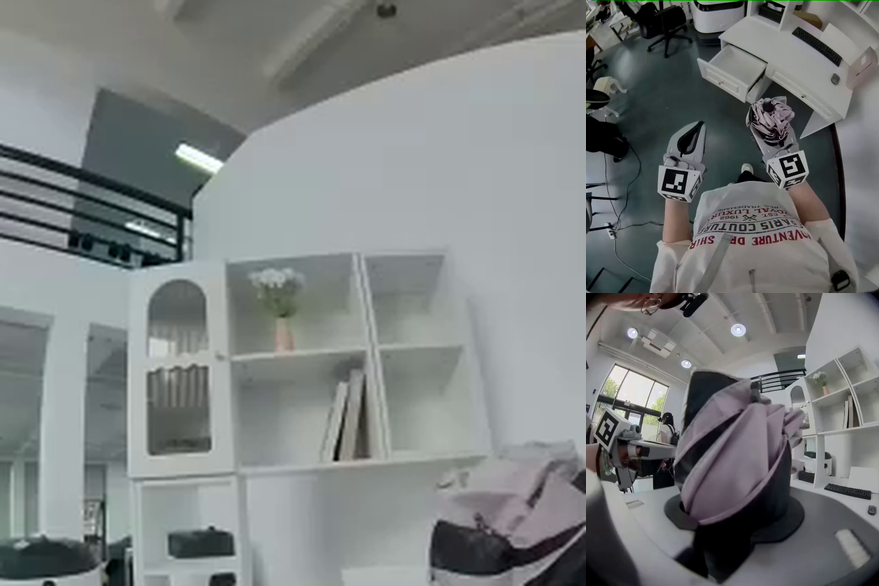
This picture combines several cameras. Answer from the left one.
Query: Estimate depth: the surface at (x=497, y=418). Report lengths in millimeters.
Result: 1079 millimeters
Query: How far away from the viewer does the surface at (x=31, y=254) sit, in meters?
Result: 2.344 meters
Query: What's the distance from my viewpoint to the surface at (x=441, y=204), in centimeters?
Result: 158.3 centimeters
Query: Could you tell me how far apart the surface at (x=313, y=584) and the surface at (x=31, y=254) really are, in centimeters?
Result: 247.1 centimeters
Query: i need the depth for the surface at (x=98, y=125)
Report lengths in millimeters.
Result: 4119 millimeters
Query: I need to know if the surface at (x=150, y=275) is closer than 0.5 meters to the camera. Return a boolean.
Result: false
